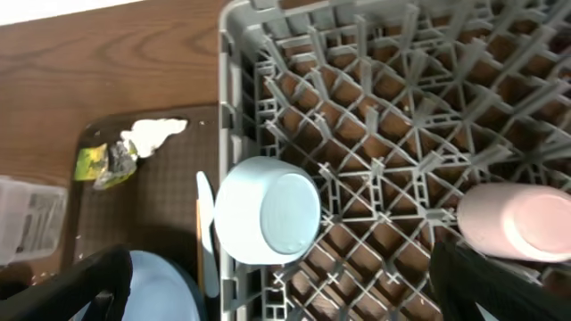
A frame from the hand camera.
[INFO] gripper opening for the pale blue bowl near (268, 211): 11.0 cm.
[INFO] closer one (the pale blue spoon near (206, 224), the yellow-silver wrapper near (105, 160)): The pale blue spoon.
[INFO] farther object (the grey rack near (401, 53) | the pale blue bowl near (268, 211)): The grey rack.
